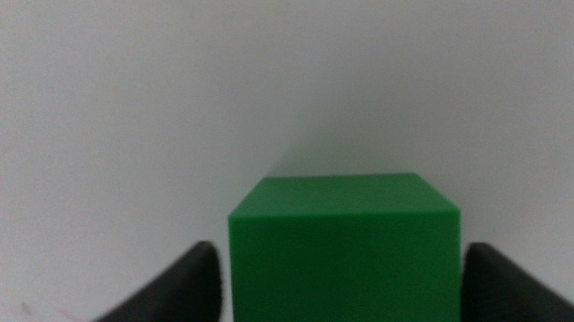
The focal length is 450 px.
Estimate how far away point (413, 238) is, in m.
0.108
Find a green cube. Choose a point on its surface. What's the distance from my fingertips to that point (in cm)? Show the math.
Where the fingertips would meet: at (342, 273), depth ≈ 11.9 cm
Green cube: at (344, 240), depth ≈ 10.6 cm
Ahead = object depth - fingertip depth = 10.6 - 11.9 = -1.3 cm
Right of the fingertips ≈ 0.0 cm
Down from the fingertips ≈ -1.1 cm
Total distance = √(ahead² + right² + down²) = √((-1.3)² + 0.0² + (-1.1)²) = 1.7 cm
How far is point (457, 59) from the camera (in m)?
0.152
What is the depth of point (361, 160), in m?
0.156
